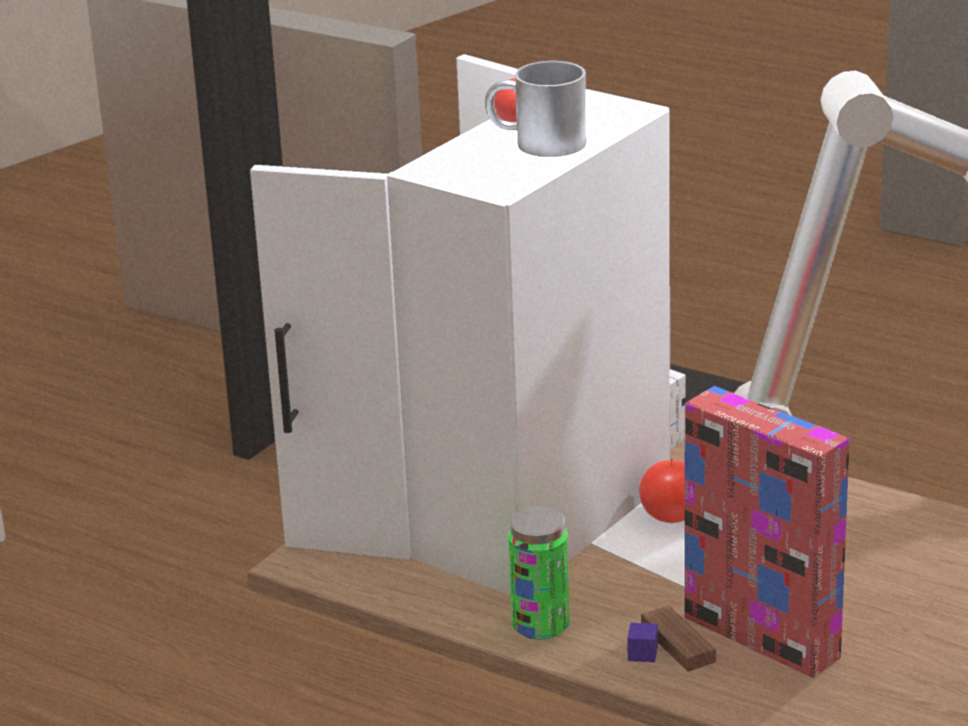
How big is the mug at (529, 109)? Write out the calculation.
Real size ≈ 11.7 cm
Opposite edges: (486, 110), (585, 108)
Apparent size = √((585 − 486)² + (110 − 108)²) = 99 px
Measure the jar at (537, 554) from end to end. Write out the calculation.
Real size ≈ 15.4 cm
Opposite edges: (536, 506), (541, 639)
Apparent size = √((541 − 536)² + (639 − 506)²) = 133 px
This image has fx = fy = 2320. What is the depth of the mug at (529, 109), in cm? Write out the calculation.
Distance = focal length × real size / apparent size = 2320 × 11.7 / 99 = 274.2 cm
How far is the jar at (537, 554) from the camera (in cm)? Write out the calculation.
Distance = focal length × real size / apparent size = 2320 × 15.4 / 133 = 268.6 cm
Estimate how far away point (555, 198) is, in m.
2.589
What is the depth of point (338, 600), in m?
2.764
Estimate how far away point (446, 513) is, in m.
2.768
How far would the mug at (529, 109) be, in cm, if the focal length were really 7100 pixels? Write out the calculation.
Distance = focal length × real size / apparent size = 7100 × 11.7 / 99 = 839.1 cm
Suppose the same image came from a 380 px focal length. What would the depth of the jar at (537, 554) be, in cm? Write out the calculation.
Distance = focal length × real size / apparent size = 380 × 15.4 / 133 = 44.0 cm
